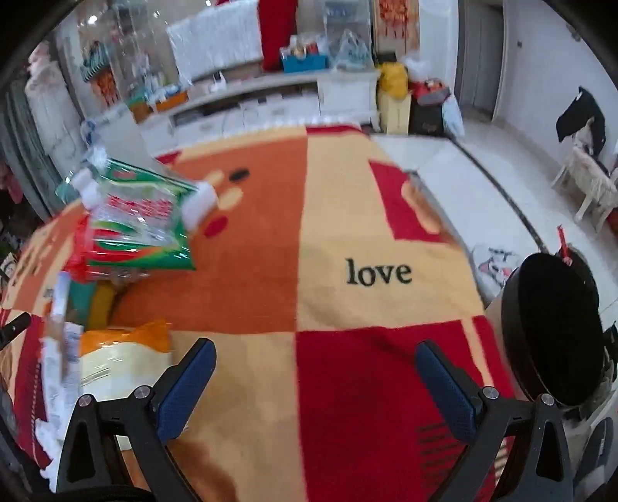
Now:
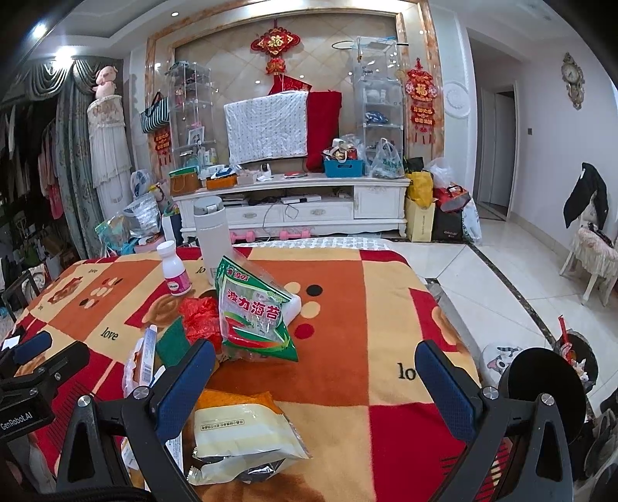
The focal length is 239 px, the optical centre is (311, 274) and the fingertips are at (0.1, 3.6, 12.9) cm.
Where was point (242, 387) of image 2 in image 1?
[138, 317]
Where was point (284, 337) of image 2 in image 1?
[179, 238]
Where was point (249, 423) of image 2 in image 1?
[114, 373]
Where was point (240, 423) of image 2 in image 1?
[106, 374]
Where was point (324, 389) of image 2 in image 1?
[230, 307]
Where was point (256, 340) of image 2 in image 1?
[128, 249]
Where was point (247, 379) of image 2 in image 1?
[145, 305]
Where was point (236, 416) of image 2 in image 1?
[103, 364]
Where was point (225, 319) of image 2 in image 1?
[93, 232]
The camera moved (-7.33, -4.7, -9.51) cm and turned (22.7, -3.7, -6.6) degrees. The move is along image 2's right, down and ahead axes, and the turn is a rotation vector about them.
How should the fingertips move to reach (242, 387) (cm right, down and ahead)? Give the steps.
Match in image 1: (138, 317)
Lens distortion: too large to triangulate
Depth by eye ~ 25.8 cm
Right of the camera ~ -8.3 cm
Down from the camera ~ 13.8 cm
Offset = (right, down, depth) - fingertips = (-8.3, 13.8, 25.8) - (0.1, 3.6, 12.9) = (-8.4, 10.2, 12.9) cm
Between the fingers? no
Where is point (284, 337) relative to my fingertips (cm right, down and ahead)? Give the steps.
Match in image 1: (179, 238)
Lens distortion: too large to triangulate
Depth by eye ~ 28.9 cm
Right of the camera ~ -3.4 cm
Down from the camera ~ 7.9 cm
Offset = (right, down, depth) - fingertips = (-3.4, 7.9, 28.9) - (0.1, 3.6, 12.9) = (-3.5, 4.3, 16.0) cm
Between the fingers? no
